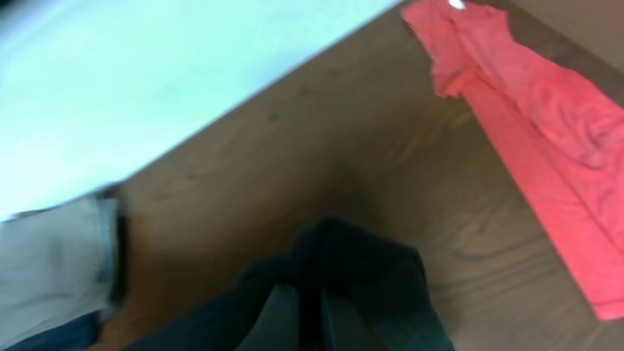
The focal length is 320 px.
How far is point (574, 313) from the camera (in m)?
0.43
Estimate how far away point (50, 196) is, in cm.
73.9
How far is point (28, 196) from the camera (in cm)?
71.3
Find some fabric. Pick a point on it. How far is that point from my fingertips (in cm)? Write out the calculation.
Where the fingertips would meet: at (308, 290), depth ≈ 9.5 cm
Fabric: at (551, 121), depth ≈ 51.6 cm
Forward = object depth − fingertip depth = 51.6 − 9.5 = 42.1 cm
Right of the fingertips ≈ 39.9 cm
Down from the fingertips ≈ -12.2 cm
Distance = √(forward² + right² + down²) = √(42.1² + 39.9² + (-12.2)²) = 59.3 cm
